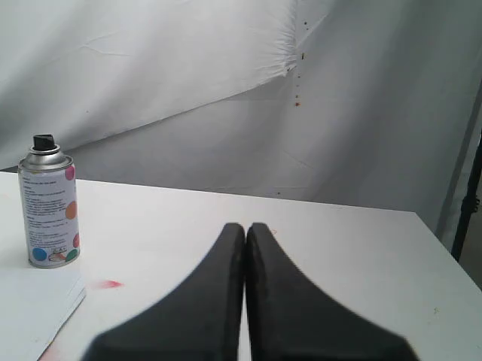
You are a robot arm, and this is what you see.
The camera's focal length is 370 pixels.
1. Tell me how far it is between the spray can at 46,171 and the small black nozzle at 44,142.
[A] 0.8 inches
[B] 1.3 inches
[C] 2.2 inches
B
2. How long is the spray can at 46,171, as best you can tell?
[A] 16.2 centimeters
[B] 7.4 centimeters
A
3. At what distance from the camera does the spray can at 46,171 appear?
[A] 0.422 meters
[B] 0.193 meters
A
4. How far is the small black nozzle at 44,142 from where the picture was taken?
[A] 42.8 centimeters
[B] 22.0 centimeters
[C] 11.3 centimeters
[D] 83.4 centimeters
A
